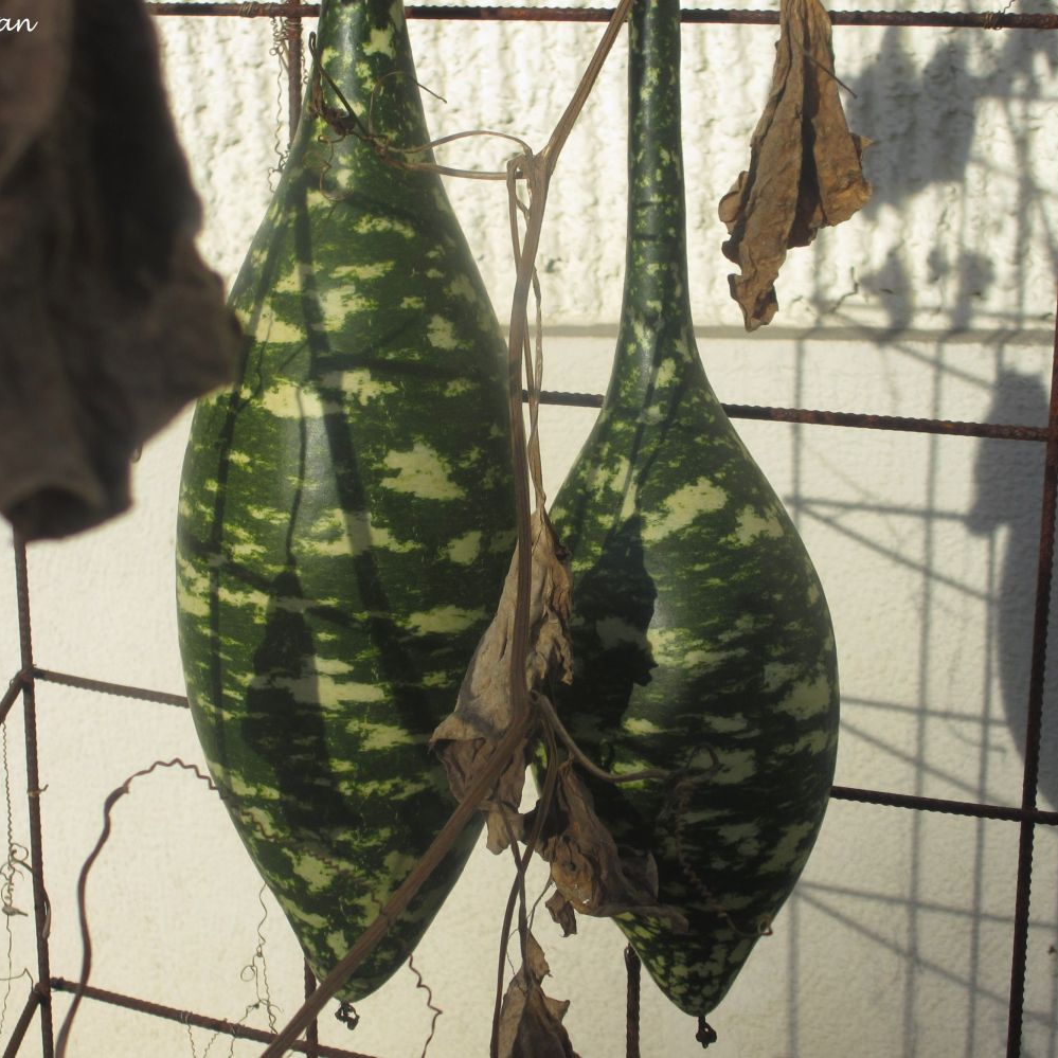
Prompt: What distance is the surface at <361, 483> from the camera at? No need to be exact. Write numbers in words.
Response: sixty-one centimetres

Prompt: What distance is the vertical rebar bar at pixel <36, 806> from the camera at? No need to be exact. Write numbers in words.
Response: ninety centimetres

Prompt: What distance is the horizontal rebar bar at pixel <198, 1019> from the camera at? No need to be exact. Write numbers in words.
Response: ninety-two centimetres

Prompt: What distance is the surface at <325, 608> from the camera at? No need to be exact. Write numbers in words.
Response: sixty-two centimetres

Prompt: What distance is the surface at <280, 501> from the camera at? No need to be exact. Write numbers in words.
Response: sixty-one centimetres

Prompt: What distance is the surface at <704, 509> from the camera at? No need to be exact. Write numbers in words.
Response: sixty-two centimetres

